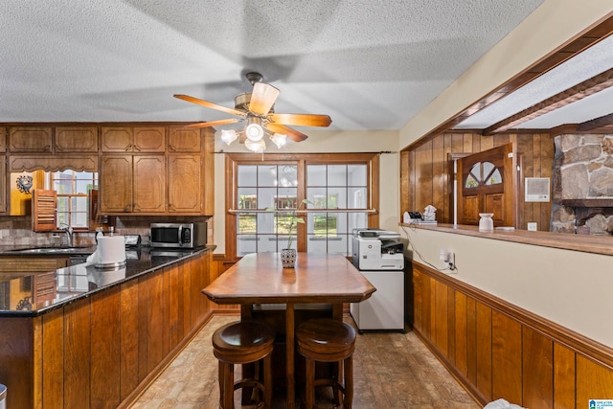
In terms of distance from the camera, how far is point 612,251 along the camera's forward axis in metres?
1.10

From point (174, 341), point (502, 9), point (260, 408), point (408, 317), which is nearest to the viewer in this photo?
point (502, 9)

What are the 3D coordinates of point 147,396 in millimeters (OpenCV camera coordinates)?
(-1188, 1427, 2072)

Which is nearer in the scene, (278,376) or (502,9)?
(502,9)

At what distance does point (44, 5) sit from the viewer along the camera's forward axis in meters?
1.46

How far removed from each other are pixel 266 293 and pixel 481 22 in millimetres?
1956

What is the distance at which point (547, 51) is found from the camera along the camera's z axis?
1.37 m

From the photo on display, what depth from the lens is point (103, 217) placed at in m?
3.62

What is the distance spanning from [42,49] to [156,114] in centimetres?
125

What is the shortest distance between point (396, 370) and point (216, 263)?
2.46m

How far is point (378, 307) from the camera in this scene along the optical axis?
3096 mm

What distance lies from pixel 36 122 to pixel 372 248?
4252 millimetres

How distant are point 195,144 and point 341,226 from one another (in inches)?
85.4

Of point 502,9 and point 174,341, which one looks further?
point 174,341

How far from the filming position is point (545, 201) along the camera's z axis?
352cm

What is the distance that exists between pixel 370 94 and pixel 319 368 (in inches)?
92.8

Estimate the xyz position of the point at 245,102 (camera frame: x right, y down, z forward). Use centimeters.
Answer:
(-46, -76, 209)

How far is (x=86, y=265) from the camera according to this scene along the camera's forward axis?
2.20m

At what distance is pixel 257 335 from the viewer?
1698 millimetres

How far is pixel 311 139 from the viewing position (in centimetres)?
373

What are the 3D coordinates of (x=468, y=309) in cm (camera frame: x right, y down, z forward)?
(124, 81, 213)

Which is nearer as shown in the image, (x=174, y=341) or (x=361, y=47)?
(x=361, y=47)

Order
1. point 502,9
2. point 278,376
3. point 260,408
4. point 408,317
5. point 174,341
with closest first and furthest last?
point 502,9 < point 260,408 < point 278,376 < point 174,341 < point 408,317
